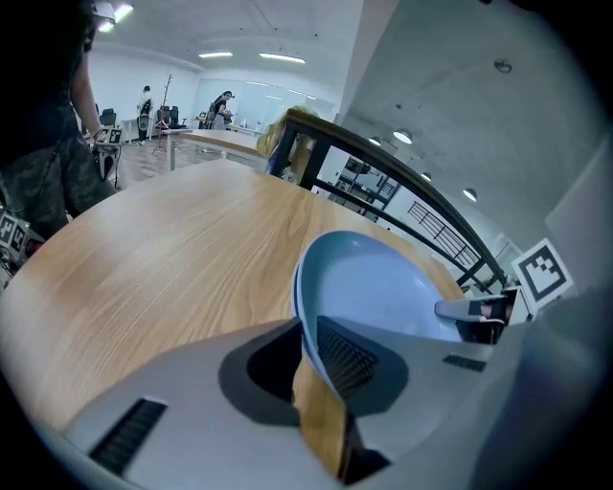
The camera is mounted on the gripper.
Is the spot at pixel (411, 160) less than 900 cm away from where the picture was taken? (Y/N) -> Y
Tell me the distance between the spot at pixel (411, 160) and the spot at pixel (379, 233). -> ~667.3 cm
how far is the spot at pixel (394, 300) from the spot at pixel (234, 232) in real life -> ~26.0 cm
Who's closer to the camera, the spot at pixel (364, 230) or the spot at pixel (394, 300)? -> The spot at pixel (394, 300)
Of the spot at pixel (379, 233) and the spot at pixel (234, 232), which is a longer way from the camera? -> The spot at pixel (379, 233)
